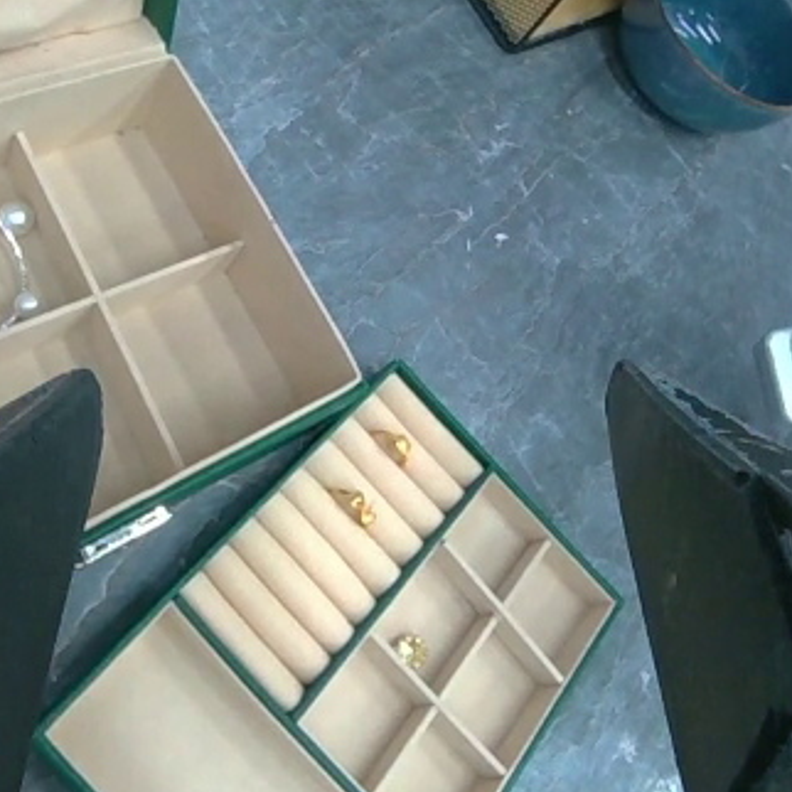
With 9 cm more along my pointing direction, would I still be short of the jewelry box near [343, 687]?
no
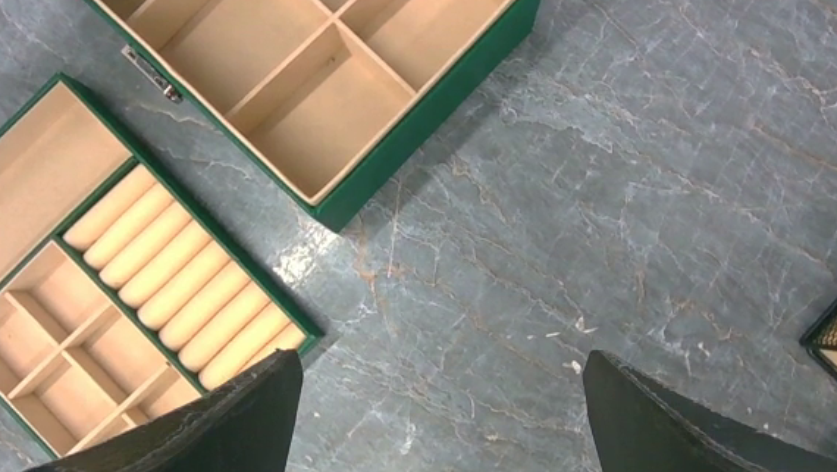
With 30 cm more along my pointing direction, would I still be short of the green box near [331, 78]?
no
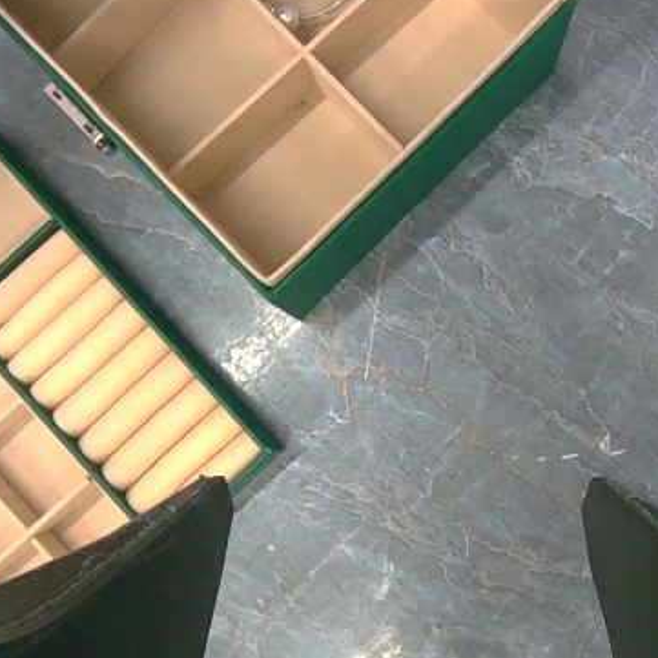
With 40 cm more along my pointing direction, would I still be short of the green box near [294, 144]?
no
